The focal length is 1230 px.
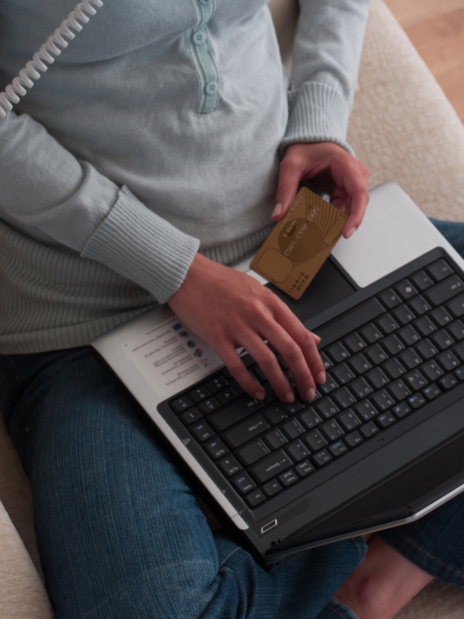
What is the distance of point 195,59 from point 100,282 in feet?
0.81

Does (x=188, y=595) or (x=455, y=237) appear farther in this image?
(x=455, y=237)

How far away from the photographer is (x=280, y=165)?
1332mm

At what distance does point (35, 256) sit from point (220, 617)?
0.40 meters

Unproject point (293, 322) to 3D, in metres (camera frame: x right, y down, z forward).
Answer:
(0.06, 0.01, 1.21)

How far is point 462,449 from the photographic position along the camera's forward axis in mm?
1227

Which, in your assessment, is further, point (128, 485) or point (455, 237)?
point (455, 237)

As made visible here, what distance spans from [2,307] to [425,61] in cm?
96

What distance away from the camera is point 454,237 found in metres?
1.37

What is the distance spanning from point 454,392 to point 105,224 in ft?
1.28

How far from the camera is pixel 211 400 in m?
1.22

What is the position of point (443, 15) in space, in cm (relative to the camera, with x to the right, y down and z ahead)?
(35, -48, 197)

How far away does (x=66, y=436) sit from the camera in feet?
3.91

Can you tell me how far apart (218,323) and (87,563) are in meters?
0.25

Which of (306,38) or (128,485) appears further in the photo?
(306,38)

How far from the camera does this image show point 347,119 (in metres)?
1.44

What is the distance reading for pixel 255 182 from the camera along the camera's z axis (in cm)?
132

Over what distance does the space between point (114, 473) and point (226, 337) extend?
0.53 ft

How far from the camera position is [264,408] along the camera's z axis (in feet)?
4.00

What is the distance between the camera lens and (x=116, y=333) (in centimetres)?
124

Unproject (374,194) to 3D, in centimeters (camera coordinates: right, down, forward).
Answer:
(16, -13, 134)
